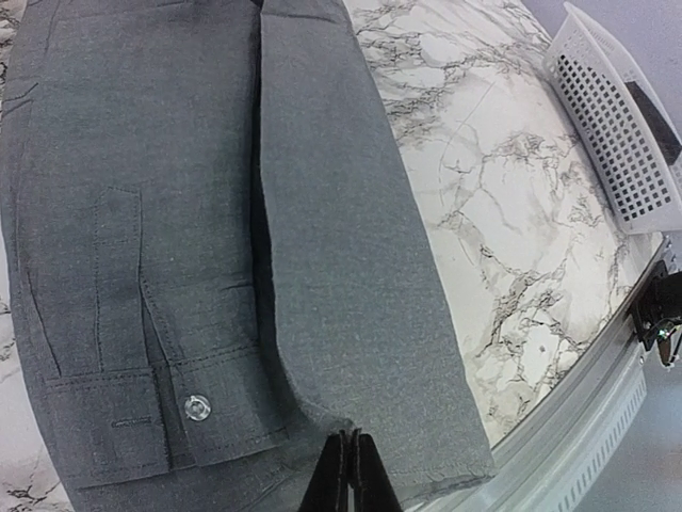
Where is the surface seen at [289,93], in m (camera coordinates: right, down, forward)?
(-0.034, -0.100, 0.194)

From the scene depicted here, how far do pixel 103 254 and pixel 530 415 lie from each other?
0.299m

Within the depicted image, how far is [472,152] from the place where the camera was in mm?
290

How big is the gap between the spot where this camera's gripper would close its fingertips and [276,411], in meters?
0.064

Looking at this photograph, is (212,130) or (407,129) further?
(407,129)

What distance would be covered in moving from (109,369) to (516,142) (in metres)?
0.379

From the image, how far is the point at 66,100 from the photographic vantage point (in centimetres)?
15.6

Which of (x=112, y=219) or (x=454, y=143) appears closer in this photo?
(x=112, y=219)

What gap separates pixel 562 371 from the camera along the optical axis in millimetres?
262

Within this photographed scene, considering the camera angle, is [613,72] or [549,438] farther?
[613,72]

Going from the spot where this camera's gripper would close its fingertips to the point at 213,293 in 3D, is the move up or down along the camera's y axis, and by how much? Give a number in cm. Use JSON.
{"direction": "up", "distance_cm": 3.9}

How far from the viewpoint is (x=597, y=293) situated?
0.315 m

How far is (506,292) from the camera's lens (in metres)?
0.258

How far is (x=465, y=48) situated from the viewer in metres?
0.350

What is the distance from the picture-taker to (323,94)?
201 millimetres

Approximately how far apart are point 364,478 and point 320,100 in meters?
0.193

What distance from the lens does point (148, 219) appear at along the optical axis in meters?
0.158

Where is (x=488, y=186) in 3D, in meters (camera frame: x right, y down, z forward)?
(0.119, -0.065, 0.284)

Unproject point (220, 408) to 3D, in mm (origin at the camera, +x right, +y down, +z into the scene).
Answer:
(-55, 62, 139)

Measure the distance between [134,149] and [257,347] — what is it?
0.411 ft

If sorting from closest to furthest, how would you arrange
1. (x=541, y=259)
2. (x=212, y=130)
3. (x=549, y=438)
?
(x=212, y=130) < (x=549, y=438) < (x=541, y=259)

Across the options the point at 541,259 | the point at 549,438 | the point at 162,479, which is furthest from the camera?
the point at 541,259

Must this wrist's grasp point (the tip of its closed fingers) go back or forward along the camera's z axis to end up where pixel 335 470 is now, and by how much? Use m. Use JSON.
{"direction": "back", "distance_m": 0.021}

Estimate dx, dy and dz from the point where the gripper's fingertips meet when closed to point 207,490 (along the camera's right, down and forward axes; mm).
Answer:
(-62, 45, 34)

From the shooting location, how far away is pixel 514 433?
22.7cm

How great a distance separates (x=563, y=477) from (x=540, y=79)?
0.487 m

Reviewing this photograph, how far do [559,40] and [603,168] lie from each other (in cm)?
18.6
